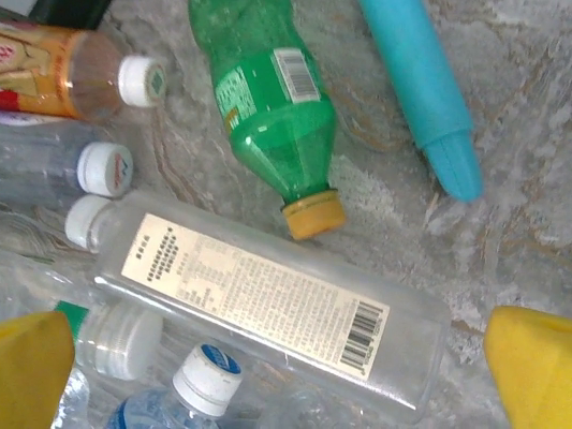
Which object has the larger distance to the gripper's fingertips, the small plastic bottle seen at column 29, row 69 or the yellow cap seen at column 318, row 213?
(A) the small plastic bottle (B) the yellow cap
A
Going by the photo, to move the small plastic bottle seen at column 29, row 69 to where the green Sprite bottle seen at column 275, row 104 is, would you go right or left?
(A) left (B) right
B
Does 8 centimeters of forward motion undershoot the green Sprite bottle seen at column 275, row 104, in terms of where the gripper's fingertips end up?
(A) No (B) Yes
B
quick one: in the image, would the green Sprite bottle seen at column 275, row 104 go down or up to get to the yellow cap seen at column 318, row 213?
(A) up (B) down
B
